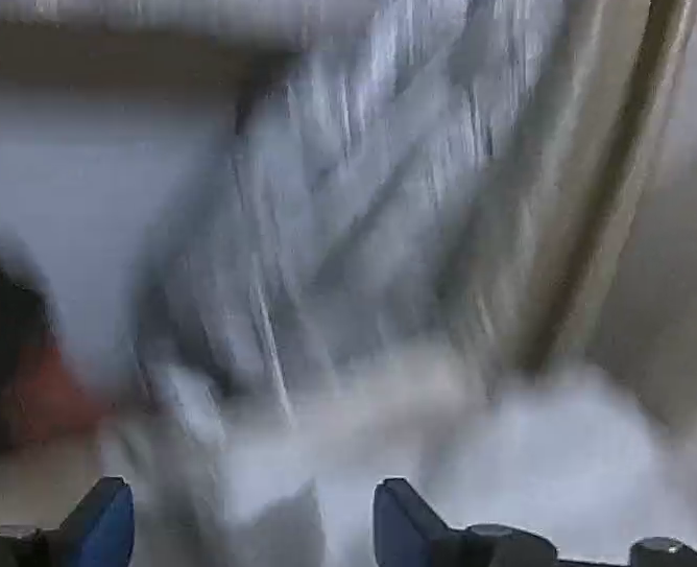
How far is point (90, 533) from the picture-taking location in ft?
0.328

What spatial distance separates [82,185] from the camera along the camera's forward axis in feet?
2.355

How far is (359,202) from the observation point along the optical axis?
851 mm

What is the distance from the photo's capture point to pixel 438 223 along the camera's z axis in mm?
885

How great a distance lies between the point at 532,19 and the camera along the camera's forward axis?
81.1cm

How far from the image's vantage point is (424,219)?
2.859 feet

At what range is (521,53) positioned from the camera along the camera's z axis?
82.6 centimetres
